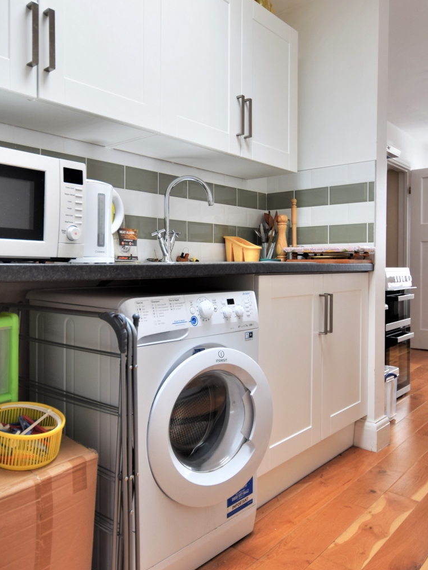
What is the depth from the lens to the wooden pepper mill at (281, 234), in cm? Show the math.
Edges: (283, 214), (281, 260)
Physical size across the line of sight ≈ 26.4 cm
Size in the image = √((283 − 281)² + (260 − 214)²) = 46 px
Focal length ≈ 460 px
Depth = focal length × physical size / size in the image = 460 × 26.4 / 46 = 264.0 cm
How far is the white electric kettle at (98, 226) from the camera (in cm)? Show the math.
Edges: (106, 183), (92, 263)
Physical size across the line of sight ≈ 27.5 cm
Size in the image = √((106 − 92)² + (263 − 183)²) = 81 px
Depth = focal length × physical size / size in the image = 460 × 27.5 / 81 = 156.2 cm
